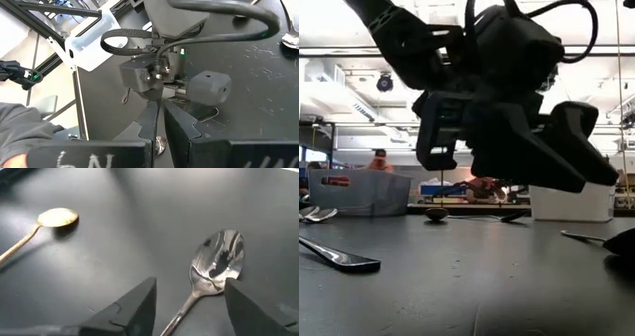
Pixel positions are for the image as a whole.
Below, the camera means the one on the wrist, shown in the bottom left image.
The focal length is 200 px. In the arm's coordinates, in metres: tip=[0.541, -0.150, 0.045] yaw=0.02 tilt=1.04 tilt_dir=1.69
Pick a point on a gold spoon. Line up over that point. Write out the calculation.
Gold spoon: pixel (55, 218)
Going straight down, the gripper lands at: (198, 313)
Offset right in the picture ≈ -0.143 m
Offset up in the picture ≈ 0.107 m
Picture right, in the arm's axes = (cos(yaw), sin(yaw)) = (cos(0.02), sin(0.02)) = (1.000, 0.020)
Picture up, in the arm's axes = (-sin(yaw), cos(yaw)) = (-0.020, 1.000)
Move = offset right × picture right + offset up × picture up = -0.143 × (1.000, 0.020) + 0.107 × (-0.020, 1.000) = (-0.145, 0.104) m
Goal = tip + move = (0.541, -0.150) + (-0.145, 0.104) = (0.396, -0.046) m
Length of the move = √((-0.145)² + 0.104²) = 0.178 m
Lined up before moving (within 0.02 m)? 0.178 ≥ 0.02, so no
